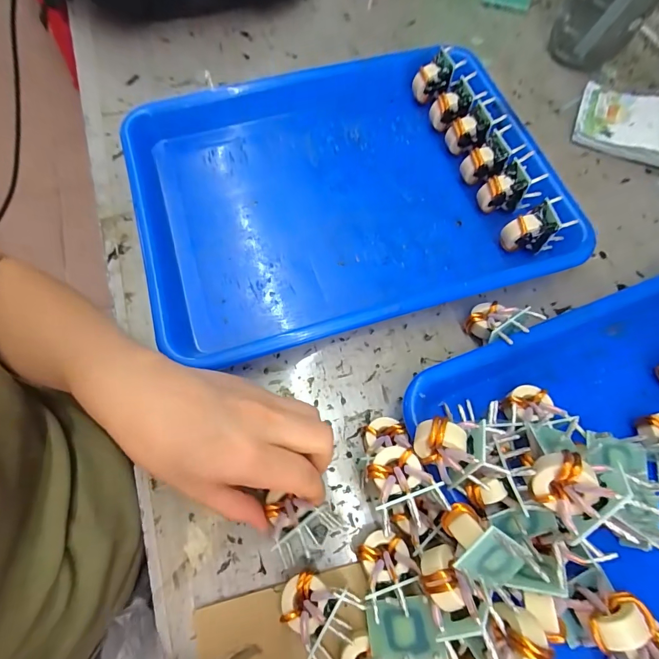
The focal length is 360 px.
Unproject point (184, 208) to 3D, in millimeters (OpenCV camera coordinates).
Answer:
(-127, -105, 305)

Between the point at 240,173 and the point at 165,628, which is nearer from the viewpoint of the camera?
the point at 165,628

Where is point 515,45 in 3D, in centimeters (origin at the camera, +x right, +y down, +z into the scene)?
(19.4, -29.9, 40.0)

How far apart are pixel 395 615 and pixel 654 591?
6.27 inches

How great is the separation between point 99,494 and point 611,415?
0.403 m

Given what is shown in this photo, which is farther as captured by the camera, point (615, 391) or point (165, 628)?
point (615, 391)

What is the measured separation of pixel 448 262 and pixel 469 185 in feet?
0.255

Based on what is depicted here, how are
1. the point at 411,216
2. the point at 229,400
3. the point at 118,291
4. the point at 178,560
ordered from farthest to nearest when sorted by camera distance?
the point at 411,216 → the point at 118,291 → the point at 178,560 → the point at 229,400

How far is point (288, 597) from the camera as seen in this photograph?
20.0cm

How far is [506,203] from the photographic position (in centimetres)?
30.7

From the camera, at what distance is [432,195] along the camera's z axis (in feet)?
1.056

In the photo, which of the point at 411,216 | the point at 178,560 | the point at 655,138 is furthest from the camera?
the point at 655,138

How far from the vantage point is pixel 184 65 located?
377mm

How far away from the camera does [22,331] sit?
0.703ft

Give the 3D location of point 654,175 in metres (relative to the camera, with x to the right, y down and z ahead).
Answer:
(0.290, -0.138, 0.349)

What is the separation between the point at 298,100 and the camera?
0.338 m

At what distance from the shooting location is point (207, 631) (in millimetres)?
205

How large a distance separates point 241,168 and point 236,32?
20.0 cm

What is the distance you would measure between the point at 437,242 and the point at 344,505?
0.704 feet

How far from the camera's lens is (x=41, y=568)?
232 millimetres

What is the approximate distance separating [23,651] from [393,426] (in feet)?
0.962

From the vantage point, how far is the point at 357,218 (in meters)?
0.308

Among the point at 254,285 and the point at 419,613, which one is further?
the point at 254,285
